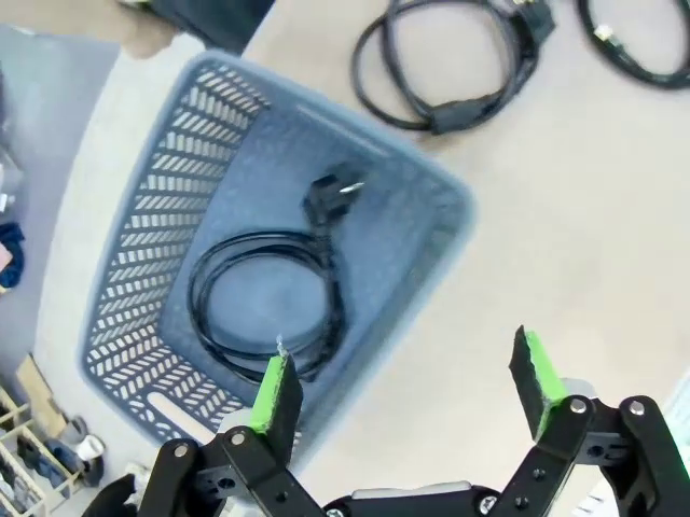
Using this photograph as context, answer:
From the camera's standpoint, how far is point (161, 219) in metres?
0.315

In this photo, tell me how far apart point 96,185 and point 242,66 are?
5.416 ft

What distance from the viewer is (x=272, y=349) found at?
387 millimetres

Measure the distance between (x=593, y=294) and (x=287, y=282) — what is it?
29.8cm

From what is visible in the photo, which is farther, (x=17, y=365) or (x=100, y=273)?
(x=17, y=365)

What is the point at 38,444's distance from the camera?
5.526 ft

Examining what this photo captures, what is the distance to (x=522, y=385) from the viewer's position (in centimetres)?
12.3

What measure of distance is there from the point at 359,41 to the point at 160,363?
38.2 cm

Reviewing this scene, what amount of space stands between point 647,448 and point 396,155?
216 millimetres

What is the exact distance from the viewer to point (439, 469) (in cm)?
37.7

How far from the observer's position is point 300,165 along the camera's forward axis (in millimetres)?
352

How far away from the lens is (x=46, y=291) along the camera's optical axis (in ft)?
5.388

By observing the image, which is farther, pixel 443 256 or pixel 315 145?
pixel 315 145

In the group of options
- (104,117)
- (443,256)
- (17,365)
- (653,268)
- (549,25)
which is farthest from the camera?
(17,365)

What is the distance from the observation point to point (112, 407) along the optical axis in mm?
301

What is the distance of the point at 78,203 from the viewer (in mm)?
1519

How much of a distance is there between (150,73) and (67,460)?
7.287 feet

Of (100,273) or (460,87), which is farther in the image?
(460,87)

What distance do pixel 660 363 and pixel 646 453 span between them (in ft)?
1.216

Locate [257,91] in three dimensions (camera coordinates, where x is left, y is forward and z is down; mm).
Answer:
(71, 286, -139)

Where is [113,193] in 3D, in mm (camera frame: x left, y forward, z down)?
(1003, 1462, -308)

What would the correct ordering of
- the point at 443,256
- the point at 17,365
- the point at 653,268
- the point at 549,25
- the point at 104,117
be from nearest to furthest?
the point at 443,256 → the point at 549,25 → the point at 653,268 → the point at 104,117 → the point at 17,365

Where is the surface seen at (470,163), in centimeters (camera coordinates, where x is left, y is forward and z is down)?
(-11.0, 32.8, -9.0)
